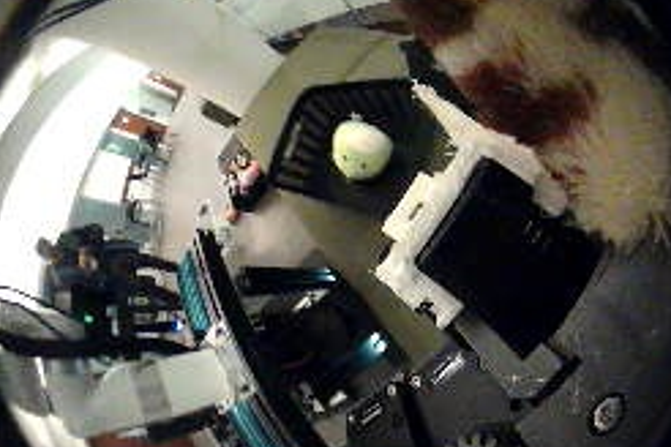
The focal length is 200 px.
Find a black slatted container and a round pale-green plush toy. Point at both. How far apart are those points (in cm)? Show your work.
Black slatted container: at (293, 173), depth ≈ 57.8 cm
Round pale-green plush toy: at (364, 148), depth ≈ 41.3 cm
Difference across the image ≈ 19.3 cm
Depth difference = 57.8 - 41.3 = 16.5 cm
Straight-line distance = √(difference across the image² + depth difference²) = √(19.3² + 16.5²) = 25.4 cm
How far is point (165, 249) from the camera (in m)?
2.816
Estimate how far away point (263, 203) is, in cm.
147.3
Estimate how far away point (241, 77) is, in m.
1.043
